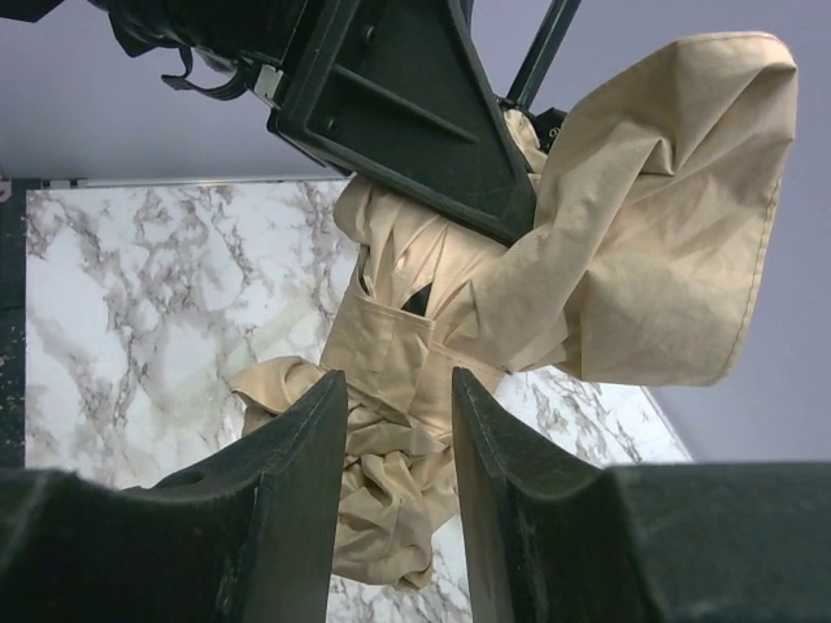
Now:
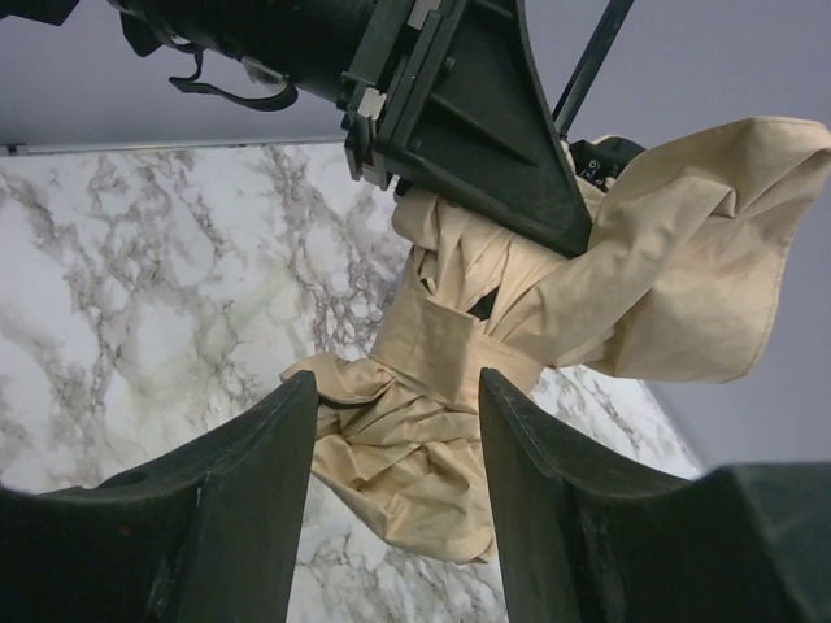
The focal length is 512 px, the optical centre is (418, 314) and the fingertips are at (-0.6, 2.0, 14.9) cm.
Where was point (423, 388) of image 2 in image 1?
[364, 397]
